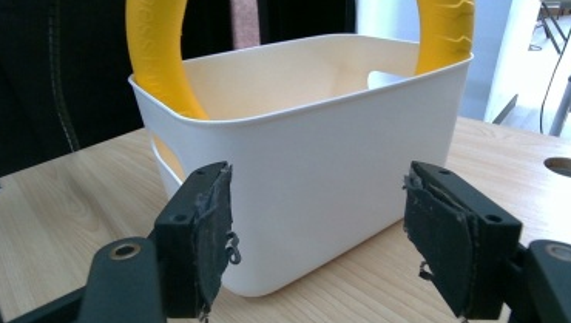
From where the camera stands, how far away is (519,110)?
196.4cm

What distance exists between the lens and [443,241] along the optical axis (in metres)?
0.08

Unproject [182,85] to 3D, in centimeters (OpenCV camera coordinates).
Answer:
(-8.7, -6.4, 28.7)

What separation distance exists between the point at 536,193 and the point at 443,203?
0.35m

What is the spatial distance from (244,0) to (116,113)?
2.416 feet

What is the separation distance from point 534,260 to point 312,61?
0.36 meters

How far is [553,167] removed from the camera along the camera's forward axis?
396mm

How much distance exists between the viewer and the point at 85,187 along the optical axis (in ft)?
1.37

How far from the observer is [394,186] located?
279mm

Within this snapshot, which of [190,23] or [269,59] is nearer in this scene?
[269,59]

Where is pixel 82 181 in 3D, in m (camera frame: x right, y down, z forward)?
(-0.261, 0.026, 0.432)

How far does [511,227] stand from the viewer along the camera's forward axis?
6.8cm

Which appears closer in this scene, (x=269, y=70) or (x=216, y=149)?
(x=216, y=149)

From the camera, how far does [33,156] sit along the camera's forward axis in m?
1.10

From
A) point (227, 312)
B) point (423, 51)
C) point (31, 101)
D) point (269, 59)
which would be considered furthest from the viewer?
point (31, 101)

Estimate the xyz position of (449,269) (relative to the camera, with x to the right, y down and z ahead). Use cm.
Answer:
(3.9, 2.6, 7.9)

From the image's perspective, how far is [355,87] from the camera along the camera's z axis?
0.41m

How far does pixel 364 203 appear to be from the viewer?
26.5 cm

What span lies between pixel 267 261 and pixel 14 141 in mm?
1183

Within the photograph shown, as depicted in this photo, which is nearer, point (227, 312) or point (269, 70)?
point (227, 312)

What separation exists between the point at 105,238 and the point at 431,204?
33.2 cm

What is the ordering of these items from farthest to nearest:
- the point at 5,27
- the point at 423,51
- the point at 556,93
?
the point at 556,93 → the point at 5,27 → the point at 423,51

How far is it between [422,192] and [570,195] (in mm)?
366
